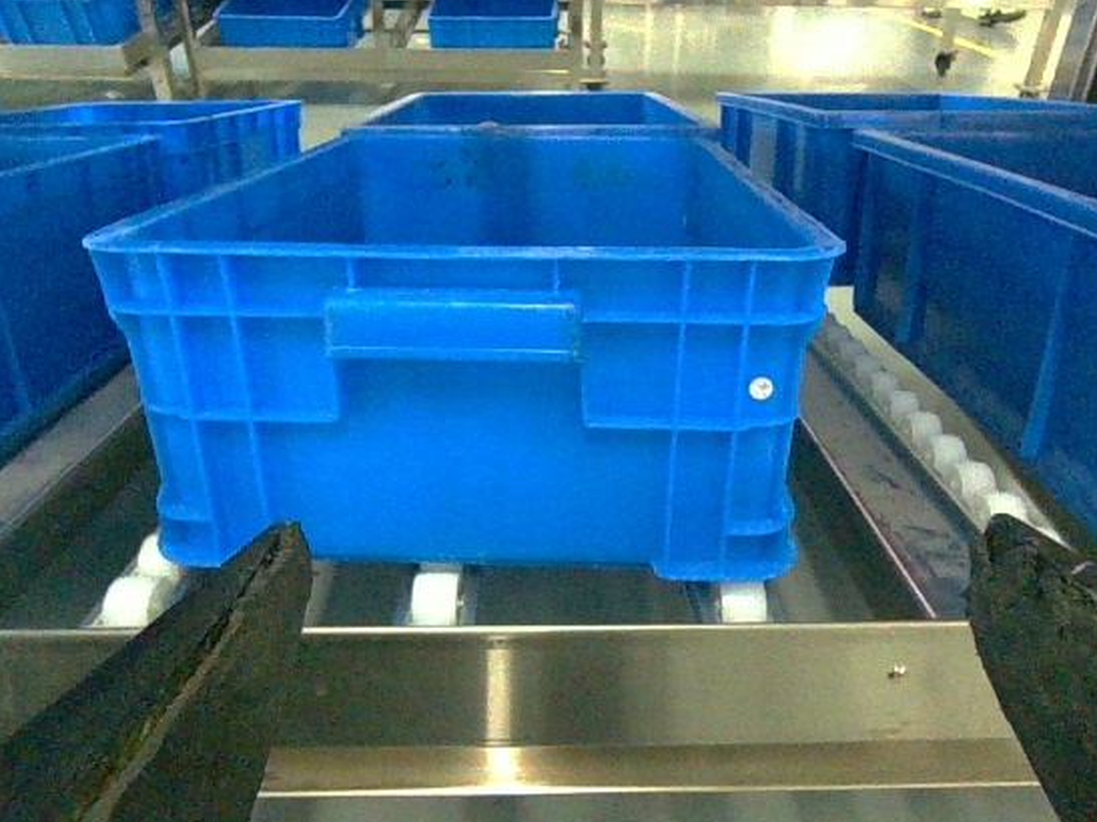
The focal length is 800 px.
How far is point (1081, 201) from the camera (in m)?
0.431
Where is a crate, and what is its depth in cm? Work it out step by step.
Pixel: (432, 343)
Opposite edges: (128, 339), (802, 359)
Size in the image = √((802 - 128)² + (359 - 339)²) = 674 px
Real size ≈ 29.6 cm
Distance from the camera = focal length · real size / size in the image = 800 · 29.6 / 674 = 35.1 cm
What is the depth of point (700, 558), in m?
0.380
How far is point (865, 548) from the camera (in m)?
0.413
